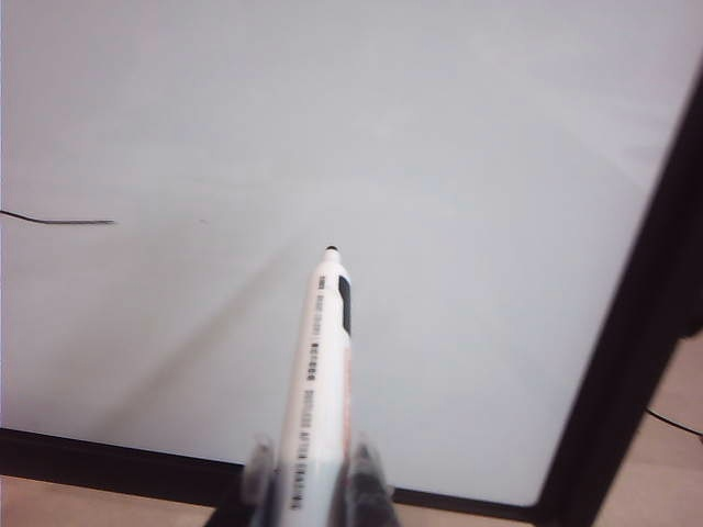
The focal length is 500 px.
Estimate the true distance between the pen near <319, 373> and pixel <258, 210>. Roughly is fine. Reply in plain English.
As the crow flies, the pen near <319, 373> to pixel <258, 210> is 18 centimeters.
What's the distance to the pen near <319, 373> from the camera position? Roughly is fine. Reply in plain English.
Looking through the camera, the pen near <319, 373> is about 12 centimeters away.
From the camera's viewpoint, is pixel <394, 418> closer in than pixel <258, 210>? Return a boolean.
False
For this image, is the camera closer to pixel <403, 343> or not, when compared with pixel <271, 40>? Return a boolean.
False
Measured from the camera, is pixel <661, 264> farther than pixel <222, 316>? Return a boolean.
False
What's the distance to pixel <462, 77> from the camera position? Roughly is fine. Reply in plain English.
The range from the camera to pixel <462, 77> is 24 centimeters.
